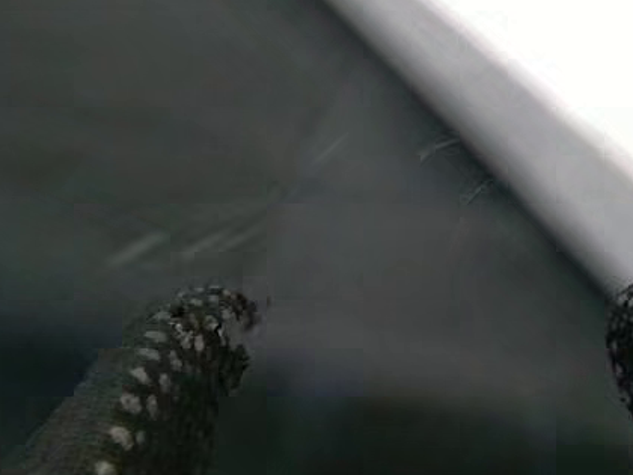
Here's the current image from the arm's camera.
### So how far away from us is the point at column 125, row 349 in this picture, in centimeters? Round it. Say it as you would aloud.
eight centimetres

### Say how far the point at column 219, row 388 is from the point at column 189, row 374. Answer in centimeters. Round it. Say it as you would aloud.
one centimetre

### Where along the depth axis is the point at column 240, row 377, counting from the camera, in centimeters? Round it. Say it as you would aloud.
nine centimetres

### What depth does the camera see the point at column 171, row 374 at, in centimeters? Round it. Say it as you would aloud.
seven centimetres

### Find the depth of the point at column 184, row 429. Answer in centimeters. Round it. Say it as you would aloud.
seven centimetres

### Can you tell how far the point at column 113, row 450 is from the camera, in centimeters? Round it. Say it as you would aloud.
six centimetres

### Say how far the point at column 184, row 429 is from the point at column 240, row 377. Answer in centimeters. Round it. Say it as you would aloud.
two centimetres

